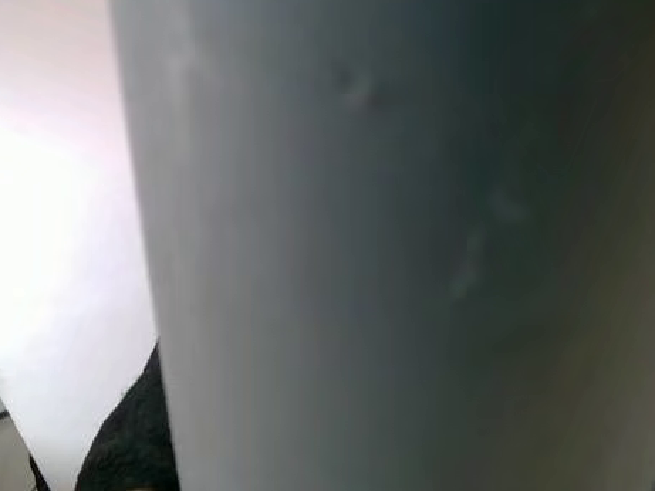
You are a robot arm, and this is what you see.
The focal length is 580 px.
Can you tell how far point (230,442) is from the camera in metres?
0.062 metres
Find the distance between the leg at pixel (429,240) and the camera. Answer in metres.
0.049 metres
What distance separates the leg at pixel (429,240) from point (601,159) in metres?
0.015 metres
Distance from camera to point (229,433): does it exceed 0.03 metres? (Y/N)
Y
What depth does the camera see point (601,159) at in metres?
0.048 metres
